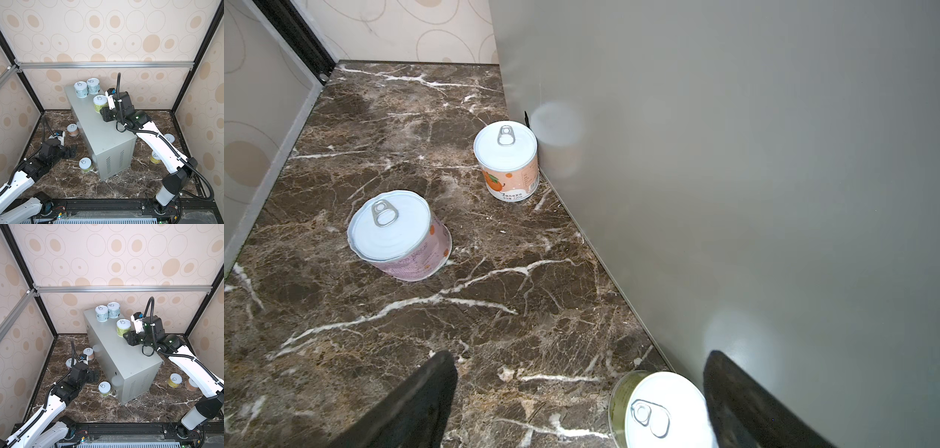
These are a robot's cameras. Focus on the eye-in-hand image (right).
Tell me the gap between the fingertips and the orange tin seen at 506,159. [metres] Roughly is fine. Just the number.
0.25
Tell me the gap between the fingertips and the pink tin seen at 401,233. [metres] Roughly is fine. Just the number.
0.24
